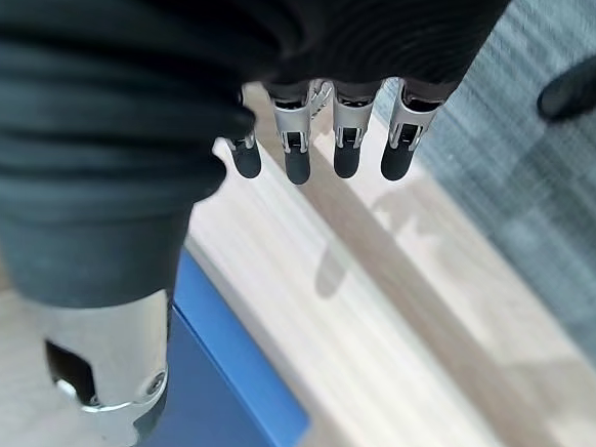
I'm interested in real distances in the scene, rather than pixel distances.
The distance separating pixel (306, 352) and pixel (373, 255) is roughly 11.2 centimeters.
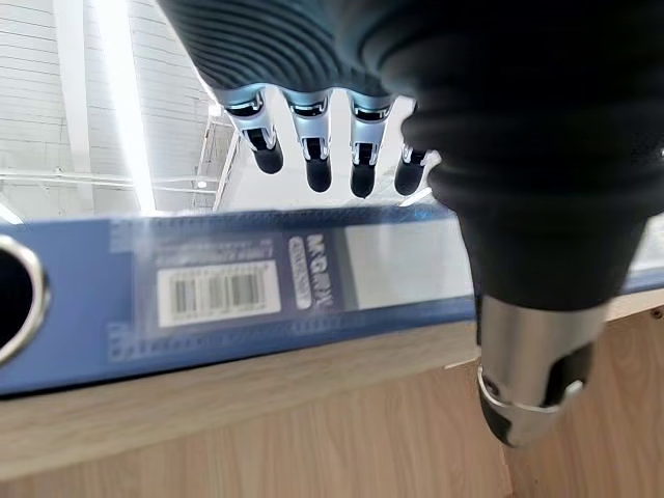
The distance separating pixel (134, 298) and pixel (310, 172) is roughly 13.2 centimeters.
